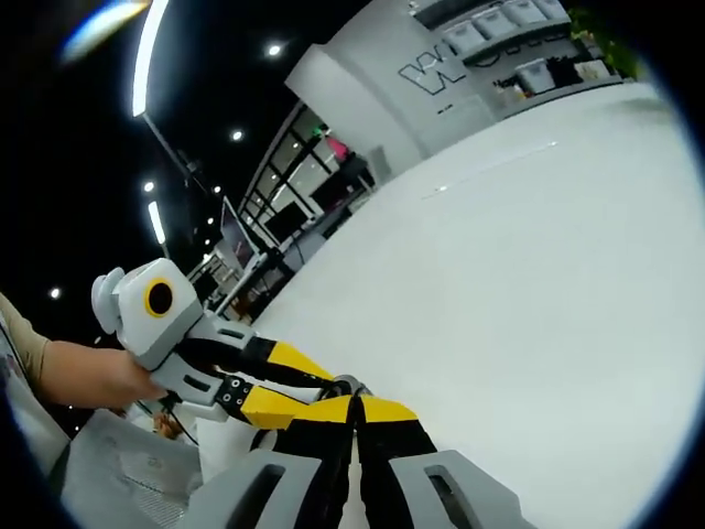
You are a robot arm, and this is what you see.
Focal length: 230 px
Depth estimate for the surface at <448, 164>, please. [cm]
Approx. 55cm.
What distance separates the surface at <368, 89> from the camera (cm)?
Approx. 167cm.
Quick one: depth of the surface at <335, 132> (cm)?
Approx. 217cm.
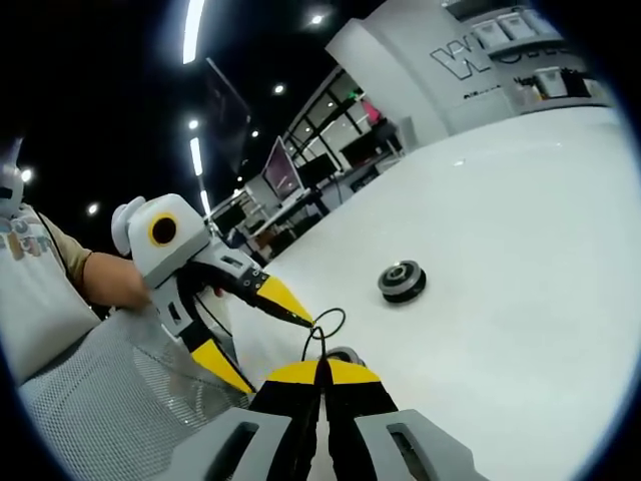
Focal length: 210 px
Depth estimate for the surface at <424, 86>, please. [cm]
Approx. 143cm.
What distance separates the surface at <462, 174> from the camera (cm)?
Approx. 33cm.
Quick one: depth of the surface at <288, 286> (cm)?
Approx. 37cm.
